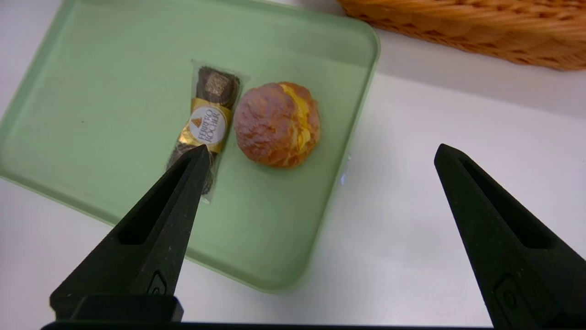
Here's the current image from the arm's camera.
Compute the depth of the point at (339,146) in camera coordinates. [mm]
Estimated at 278 mm.

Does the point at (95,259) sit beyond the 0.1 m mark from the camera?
No

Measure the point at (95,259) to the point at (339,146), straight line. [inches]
About 9.2 in apart.

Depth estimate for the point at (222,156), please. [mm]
294 mm or so.

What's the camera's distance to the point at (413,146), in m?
The camera is 0.269 m from the point at (413,146).

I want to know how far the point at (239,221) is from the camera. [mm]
Close to 279 mm.

